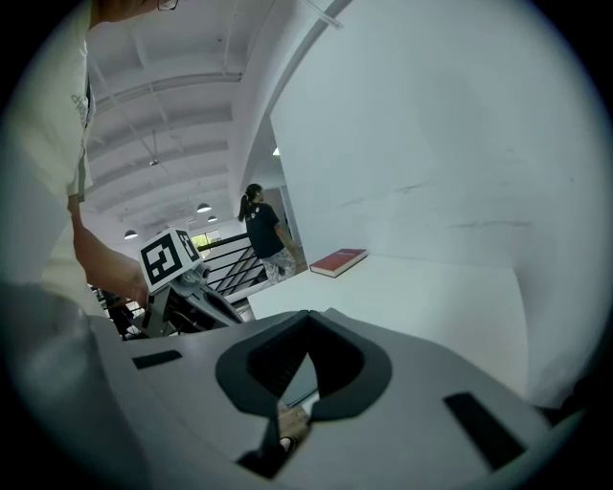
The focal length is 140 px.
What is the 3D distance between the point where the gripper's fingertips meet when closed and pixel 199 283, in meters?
0.186

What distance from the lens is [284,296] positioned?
53.3 centimetres

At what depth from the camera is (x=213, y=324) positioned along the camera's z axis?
169 mm

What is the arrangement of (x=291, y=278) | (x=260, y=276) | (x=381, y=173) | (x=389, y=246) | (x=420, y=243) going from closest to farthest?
1. (x=420, y=243)
2. (x=381, y=173)
3. (x=389, y=246)
4. (x=291, y=278)
5. (x=260, y=276)

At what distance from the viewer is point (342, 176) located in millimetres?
699

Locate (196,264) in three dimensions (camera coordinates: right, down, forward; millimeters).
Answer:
(-166, 33, 187)

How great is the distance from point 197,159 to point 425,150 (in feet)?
15.312

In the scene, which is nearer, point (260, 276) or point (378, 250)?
point (378, 250)

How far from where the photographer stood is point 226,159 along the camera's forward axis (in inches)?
142.76

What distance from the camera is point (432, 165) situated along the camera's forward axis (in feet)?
1.151

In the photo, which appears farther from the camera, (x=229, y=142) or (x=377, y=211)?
(x=229, y=142)

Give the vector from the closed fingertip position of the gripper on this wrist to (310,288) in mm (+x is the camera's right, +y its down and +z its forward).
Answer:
(20, 124, 436)

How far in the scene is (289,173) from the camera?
113.3cm

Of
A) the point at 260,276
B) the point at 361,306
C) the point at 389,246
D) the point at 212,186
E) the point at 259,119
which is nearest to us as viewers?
the point at 361,306

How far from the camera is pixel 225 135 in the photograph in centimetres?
269.8

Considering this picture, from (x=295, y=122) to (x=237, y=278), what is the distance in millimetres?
2614

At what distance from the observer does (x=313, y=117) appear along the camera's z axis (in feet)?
2.294

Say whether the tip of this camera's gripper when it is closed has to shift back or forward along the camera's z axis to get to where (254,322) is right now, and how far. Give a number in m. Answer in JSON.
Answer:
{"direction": "back", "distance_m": 0.023}

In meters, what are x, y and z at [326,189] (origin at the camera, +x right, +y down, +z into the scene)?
(0.112, -0.321, 0.832)

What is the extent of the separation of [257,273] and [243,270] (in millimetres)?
261

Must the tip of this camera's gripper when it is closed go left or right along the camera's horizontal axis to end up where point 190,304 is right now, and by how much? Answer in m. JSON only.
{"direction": "left", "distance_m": 0.155}

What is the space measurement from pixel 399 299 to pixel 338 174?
64.1 cm

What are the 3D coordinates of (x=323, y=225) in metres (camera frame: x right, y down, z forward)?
(0.107, -0.115, 0.961)

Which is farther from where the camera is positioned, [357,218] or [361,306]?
[357,218]

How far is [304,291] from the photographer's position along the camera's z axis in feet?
1.751

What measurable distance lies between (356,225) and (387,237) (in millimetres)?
178

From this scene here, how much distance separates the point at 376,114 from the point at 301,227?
94.5cm
